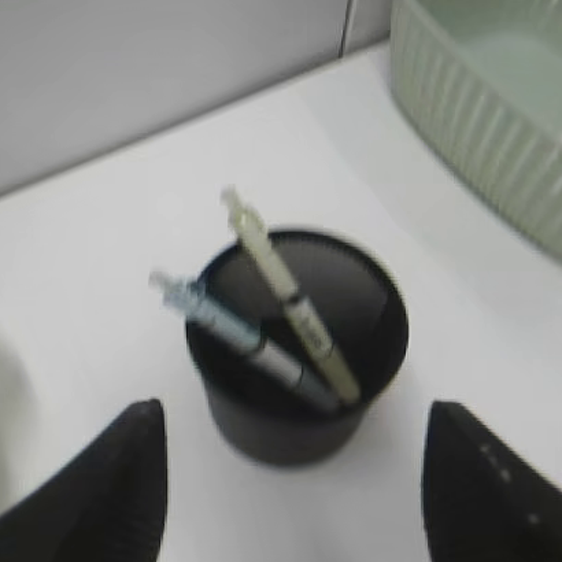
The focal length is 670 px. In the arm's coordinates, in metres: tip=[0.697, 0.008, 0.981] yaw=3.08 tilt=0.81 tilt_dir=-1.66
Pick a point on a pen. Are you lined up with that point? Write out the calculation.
Pen: at (244, 218)
Going straight down, the gripper lands at: (270, 532)
Offset right in the picture: about -0.013 m
Offset up in the picture: about 0.096 m
Picture right, in the arm's axes = (cos(yaw), sin(yaw)) = (cos(3.08), sin(3.08)) = (-0.998, 0.062)
Picture up, in the arm's axes = (-sin(yaw), cos(yaw)) = (-0.062, -0.998)
Move = offset right * picture right + offset up * picture up = -0.013 * (-0.998, 0.062) + 0.096 * (-0.062, -0.998) = (0.007, -0.097) m
Goal = tip + move = (0.697, 0.008) + (0.007, -0.097) = (0.704, -0.089) m
Distance to move = sqrt(0.007^2 + (-0.097)^2) = 0.097 m
Lined up (within 0.02 m)? 0.097 >= 0.02, so no
